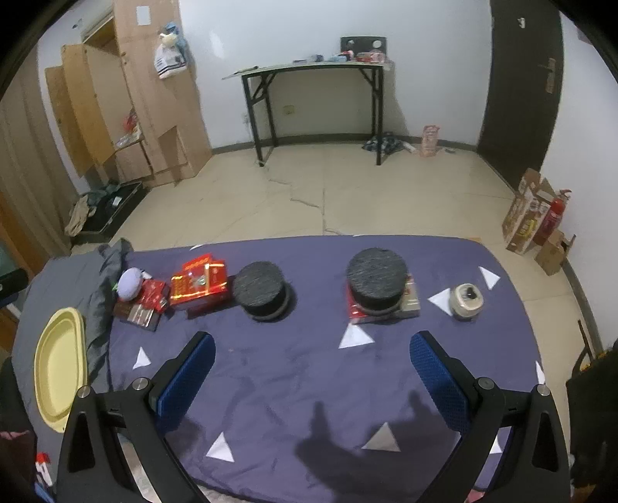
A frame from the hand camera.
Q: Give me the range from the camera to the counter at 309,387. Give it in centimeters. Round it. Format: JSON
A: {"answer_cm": 26}
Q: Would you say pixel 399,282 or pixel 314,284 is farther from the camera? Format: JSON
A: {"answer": "pixel 314,284"}
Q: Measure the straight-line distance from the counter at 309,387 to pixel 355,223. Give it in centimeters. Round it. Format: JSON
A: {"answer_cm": 93}
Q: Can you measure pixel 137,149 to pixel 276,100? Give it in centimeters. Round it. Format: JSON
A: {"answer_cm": 118}
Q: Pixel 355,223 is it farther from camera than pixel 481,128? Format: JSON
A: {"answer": false}
